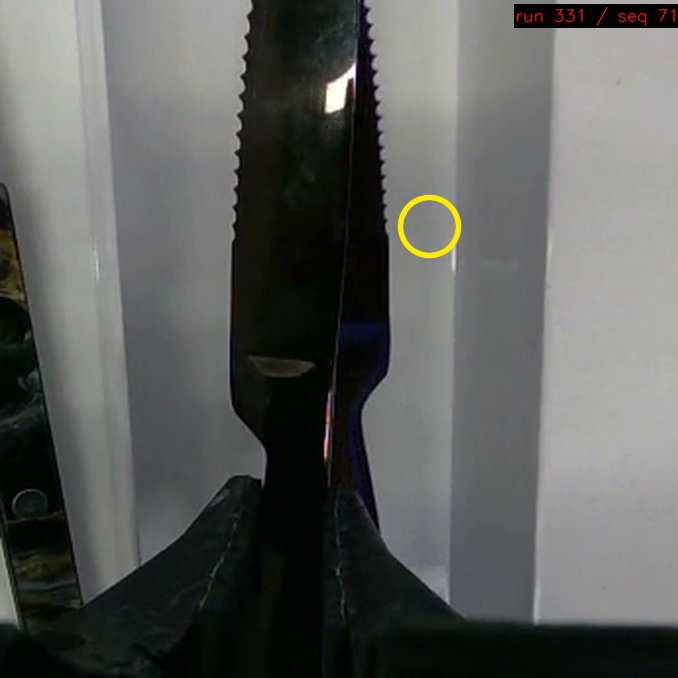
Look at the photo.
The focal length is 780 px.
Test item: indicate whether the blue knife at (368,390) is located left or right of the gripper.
right

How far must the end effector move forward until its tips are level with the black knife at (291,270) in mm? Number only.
21

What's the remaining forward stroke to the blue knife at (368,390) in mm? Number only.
19

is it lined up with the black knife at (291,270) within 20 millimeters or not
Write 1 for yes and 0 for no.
0

